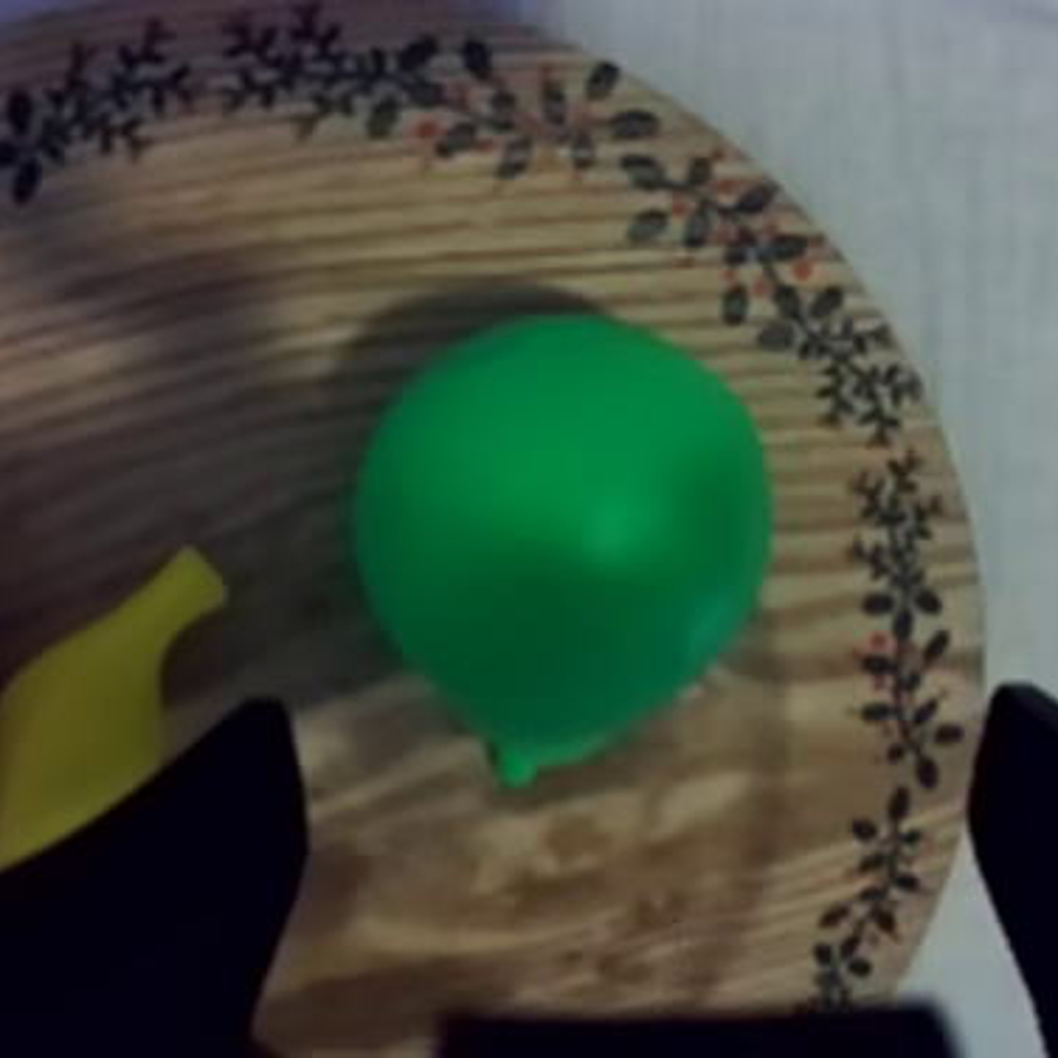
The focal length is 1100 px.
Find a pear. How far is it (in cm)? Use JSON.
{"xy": [564, 536], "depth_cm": 16.9}
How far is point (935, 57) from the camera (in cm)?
23.3
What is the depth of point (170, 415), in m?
0.19
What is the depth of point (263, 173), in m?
0.18
